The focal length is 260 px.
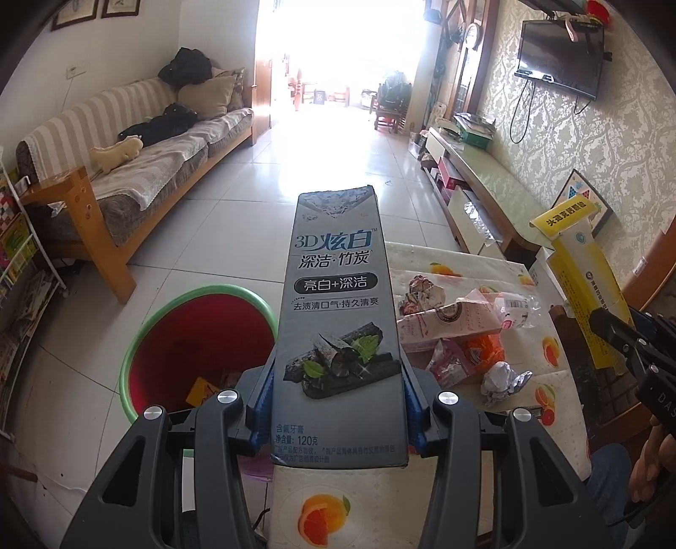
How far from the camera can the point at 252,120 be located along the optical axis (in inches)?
72.19

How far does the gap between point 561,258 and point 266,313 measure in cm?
32.4

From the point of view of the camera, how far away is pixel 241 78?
1.541 metres

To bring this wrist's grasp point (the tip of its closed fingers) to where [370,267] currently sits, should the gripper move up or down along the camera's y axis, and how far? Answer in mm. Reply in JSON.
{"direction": "up", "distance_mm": 42}

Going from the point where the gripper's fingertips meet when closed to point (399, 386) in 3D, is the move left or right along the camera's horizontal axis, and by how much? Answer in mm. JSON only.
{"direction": "right", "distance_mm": 22}

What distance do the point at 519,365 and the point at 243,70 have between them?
252.2 centimetres

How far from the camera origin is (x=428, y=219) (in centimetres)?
146.9

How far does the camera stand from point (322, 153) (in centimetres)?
203.4

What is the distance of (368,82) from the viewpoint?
360.9 cm

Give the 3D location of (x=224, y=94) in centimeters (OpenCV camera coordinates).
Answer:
(-87.0, -145.3, 145.4)

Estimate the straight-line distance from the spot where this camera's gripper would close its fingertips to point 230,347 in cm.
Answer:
35.4

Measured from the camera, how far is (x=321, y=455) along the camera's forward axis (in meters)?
0.072

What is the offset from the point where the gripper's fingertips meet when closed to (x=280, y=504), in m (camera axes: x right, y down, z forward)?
(-0.063, 0.207, 0.072)

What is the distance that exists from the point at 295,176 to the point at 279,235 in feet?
2.232

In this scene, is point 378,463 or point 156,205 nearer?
point 378,463

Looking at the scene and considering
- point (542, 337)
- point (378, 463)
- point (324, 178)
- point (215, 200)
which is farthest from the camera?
point (324, 178)

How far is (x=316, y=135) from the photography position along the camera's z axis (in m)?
2.407

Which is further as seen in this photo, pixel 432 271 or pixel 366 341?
pixel 432 271

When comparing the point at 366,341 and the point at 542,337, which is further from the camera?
the point at 542,337

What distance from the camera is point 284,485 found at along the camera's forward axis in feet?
0.722

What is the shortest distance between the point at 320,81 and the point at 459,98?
3055 mm

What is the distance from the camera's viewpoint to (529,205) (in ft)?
3.180

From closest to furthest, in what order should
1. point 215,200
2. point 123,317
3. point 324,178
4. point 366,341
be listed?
point 366,341 < point 123,317 < point 215,200 < point 324,178

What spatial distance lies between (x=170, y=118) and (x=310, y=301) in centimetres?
175.8

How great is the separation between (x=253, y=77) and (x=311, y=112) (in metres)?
1.888

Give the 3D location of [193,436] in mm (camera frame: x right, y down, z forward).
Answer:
(-44, 47, 61)

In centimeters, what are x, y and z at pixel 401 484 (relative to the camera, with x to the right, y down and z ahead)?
(7.4, 23.3, 23.1)
